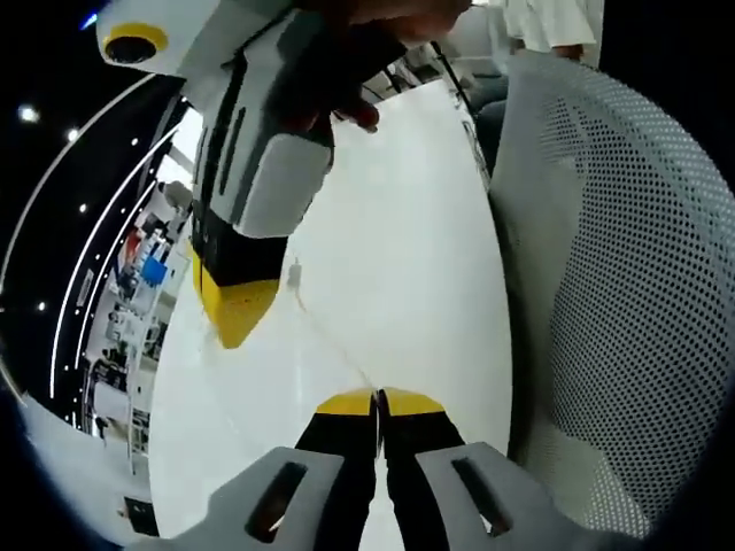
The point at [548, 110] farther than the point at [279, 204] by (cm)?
4.7 cm.
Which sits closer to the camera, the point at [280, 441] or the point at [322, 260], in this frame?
The point at [280, 441].
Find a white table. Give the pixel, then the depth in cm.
[403, 207], 30.6 cm
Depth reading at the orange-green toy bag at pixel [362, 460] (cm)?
Not in view.
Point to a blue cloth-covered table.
No blue cloth-covered table in this image.
